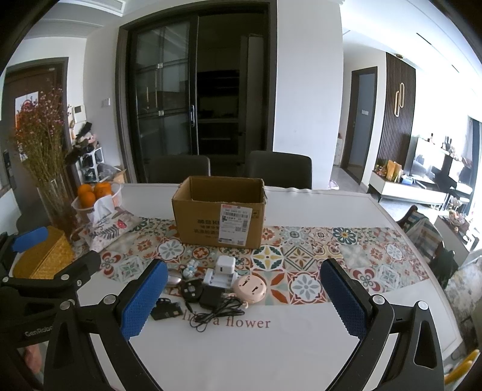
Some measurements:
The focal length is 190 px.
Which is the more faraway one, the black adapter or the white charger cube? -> The white charger cube
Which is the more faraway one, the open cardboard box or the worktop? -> The open cardboard box
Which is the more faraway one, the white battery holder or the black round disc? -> The white battery holder
